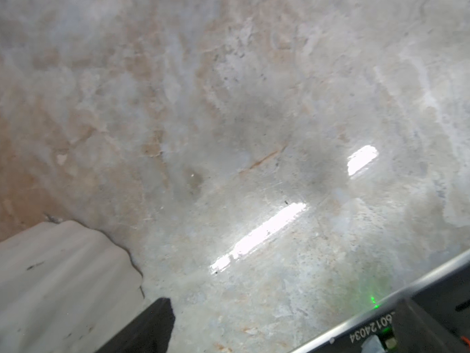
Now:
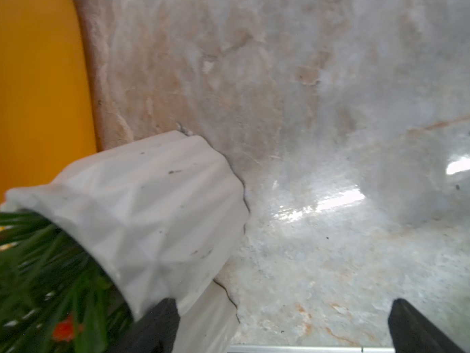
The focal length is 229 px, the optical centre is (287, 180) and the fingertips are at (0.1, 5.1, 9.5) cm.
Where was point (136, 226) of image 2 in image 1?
out of view
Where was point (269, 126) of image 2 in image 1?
[135, 195]
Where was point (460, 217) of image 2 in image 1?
[297, 222]
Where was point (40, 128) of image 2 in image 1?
out of view
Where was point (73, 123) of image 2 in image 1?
out of view
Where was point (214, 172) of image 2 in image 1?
[88, 250]
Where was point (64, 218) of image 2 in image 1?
out of view
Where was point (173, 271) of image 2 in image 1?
out of view
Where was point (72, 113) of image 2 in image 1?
out of view
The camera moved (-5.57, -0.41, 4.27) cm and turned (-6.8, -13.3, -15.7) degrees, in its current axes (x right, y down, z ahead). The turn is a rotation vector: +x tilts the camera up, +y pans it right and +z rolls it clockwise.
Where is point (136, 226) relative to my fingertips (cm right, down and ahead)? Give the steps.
Match in image 1: out of view, so can't triangulate
Depth by eye ≈ 10.1 cm
Right of the camera = (x - centre x) * depth / focal length = (136 - 287) * 10.1 / 229 = -6.7 cm
Down from the camera = (y - centre y) * depth / focal length = (226 - 180) * 10.1 / 229 = 2.0 cm
Offset = (right, down, depth) - fingertips = (-6.7, 2.0, 10.1) - (0.1, 5.1, 9.5) = (-6.8, -3.1, 0.6) cm
Would the fingertips close on that exact spot? no
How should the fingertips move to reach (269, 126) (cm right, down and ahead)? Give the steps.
Match in image 1: (135, 195)
Lens distortion: small
Corrected for the turn = (135, 195) rotated by (6.8, 13.3, 15.7) degrees = (206, 137)
Shift in x = 206 - 269 = -63 px
Pixels from centre = 206 - 287 = -81 px
Depth = (focal length * move right - pixels from centre * move ahead) / shift = (229 * (-5.57) - (-81) * 4.27) / (-63) = (-1275.53 - (-345.87)) / (-63) = -929.66 / (-63) = 14.8 cm
Right of the camera ≈ -1.1 cm
Down from the camera ≈ -3.3 cm
Offset = (right, down, depth) - fingertips = (-1.1, -3.3, 14.8) - (0.1, 5.1, 9.5) = (-1.2, -8.4, 5.3) cm
Would the fingertips close on that exact spot? no
